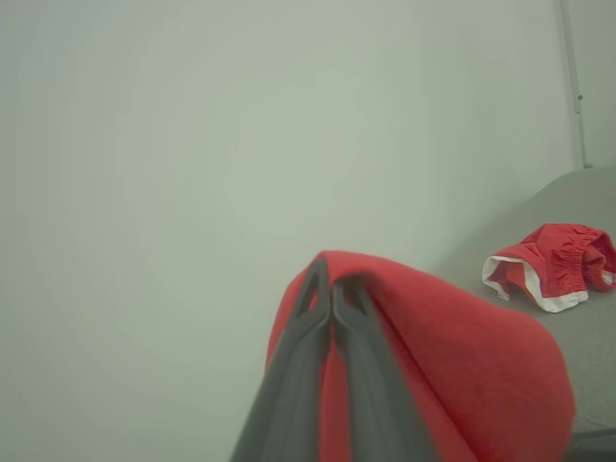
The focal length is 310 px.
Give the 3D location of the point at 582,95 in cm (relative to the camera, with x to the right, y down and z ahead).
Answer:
(111.6, -55.6, 114.3)

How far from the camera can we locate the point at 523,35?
1060 mm

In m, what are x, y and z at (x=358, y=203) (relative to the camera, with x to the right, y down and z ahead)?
(0.127, -0.068, 0.766)

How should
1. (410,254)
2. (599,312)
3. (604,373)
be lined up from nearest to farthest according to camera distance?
1. (604,373)
2. (599,312)
3. (410,254)

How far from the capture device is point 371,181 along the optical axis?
783 mm

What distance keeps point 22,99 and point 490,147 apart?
1152 millimetres

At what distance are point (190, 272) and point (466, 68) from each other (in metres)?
0.948

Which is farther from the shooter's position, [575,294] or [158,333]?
[158,333]

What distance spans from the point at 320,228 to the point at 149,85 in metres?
0.414

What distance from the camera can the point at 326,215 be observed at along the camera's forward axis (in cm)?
72.2

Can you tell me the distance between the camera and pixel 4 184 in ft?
1.448

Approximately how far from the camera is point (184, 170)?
0.562 metres

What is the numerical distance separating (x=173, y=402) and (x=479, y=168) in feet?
3.405

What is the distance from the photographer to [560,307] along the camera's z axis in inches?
16.70

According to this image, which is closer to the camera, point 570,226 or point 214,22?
point 570,226

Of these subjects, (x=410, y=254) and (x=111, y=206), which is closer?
(x=111, y=206)

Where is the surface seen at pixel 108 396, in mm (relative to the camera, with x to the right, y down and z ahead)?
(-329, 273, 514)

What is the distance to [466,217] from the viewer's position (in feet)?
3.138

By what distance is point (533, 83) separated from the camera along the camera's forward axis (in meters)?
1.090

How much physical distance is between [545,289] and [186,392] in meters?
0.644

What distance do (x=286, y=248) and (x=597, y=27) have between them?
1431mm

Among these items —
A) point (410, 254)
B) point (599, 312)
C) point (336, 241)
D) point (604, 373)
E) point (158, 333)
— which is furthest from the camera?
point (410, 254)

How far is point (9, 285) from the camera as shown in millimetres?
447
